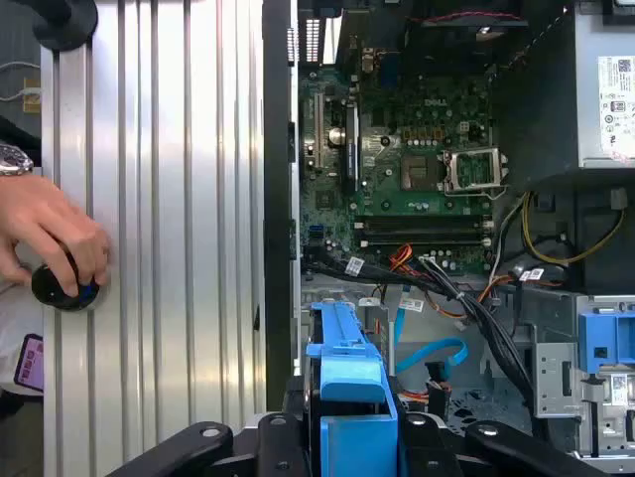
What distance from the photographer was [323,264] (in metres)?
0.407

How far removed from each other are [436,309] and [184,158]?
0.350 meters

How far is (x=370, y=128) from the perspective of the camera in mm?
464

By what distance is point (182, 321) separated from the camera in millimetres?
473

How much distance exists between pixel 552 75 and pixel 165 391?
0.533m

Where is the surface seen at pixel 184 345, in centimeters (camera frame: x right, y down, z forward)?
(-15.8, 12.3, 47.2)

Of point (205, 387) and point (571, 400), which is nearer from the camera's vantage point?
point (571, 400)

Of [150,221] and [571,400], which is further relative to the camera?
[150,221]

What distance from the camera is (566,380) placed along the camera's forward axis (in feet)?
1.036

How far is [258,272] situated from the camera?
477 millimetres

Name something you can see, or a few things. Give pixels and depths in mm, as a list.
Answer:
- small black round knob [62, 288]: 419 mm

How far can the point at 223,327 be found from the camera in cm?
47.7

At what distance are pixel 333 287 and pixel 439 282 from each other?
123 mm

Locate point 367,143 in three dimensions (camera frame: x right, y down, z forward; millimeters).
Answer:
(62, -116, 463)

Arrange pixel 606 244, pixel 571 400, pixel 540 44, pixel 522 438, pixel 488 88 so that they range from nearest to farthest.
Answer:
pixel 522 438, pixel 571 400, pixel 540 44, pixel 606 244, pixel 488 88

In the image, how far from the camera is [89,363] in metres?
0.473

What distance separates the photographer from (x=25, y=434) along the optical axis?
1.882 feet

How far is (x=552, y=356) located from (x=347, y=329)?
0.241 m
